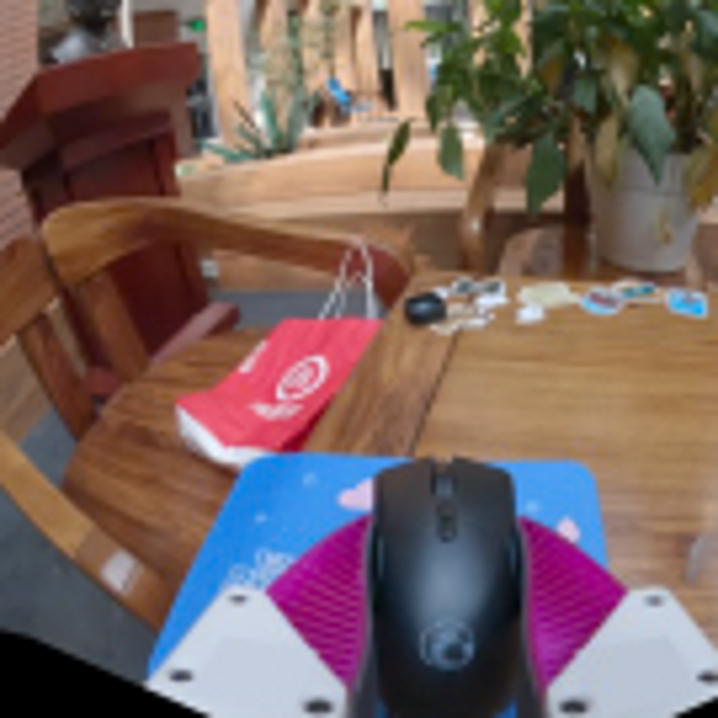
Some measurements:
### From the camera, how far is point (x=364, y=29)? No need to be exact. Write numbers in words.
five hundred ninety centimetres

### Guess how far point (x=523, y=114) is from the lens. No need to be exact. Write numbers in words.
eighty-two centimetres

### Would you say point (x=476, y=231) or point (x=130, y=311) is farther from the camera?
point (x=130, y=311)

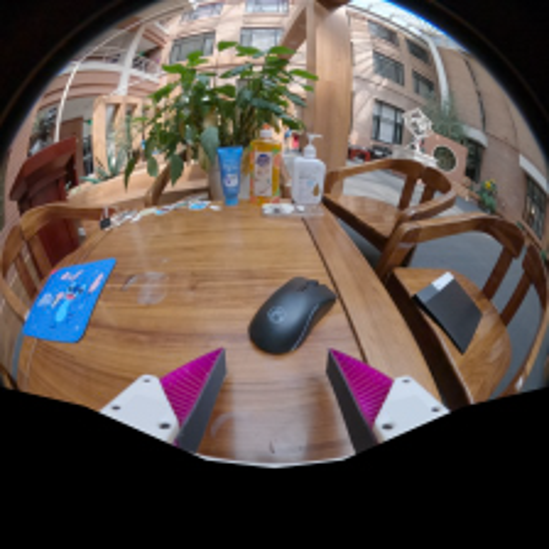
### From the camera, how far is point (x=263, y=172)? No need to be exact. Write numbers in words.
fifty centimetres

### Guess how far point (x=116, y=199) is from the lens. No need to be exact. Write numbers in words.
one hundred forty-eight centimetres

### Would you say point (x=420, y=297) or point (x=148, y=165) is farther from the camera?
point (x=148, y=165)

